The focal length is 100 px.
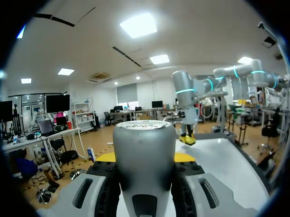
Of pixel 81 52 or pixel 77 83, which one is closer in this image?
pixel 81 52

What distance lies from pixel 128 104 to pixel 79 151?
13.466ft

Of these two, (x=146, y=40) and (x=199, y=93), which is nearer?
(x=199, y=93)

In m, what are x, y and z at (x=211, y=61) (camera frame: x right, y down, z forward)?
(2.602, -2.056, 2.828)

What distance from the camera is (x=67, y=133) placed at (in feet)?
4.042

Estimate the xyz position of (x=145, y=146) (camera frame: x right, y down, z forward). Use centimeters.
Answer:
(-0.1, 2.3, 6.1)

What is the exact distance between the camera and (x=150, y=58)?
2924mm

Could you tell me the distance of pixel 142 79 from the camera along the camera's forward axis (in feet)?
16.442

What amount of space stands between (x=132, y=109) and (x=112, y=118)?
1.397 m

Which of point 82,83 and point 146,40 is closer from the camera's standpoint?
point 146,40

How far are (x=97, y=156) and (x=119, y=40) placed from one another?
278.4 cm

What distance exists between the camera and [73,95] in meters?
3.626

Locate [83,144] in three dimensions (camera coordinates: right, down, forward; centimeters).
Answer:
(-201.9, 104.5, 242.3)

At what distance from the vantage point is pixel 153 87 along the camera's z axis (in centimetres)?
520.9

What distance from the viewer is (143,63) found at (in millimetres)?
3343

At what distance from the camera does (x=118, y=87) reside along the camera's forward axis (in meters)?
5.791

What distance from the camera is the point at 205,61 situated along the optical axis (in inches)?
116.03

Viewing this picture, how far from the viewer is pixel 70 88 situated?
342.5 centimetres

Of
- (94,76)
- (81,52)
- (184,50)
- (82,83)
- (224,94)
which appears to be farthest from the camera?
(82,83)

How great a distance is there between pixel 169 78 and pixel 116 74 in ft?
9.039

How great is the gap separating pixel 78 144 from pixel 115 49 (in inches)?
123.09

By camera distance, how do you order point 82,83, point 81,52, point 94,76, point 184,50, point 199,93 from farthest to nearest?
1. point 82,83
2. point 94,76
3. point 184,50
4. point 81,52
5. point 199,93

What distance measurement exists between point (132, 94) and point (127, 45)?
12.072 ft
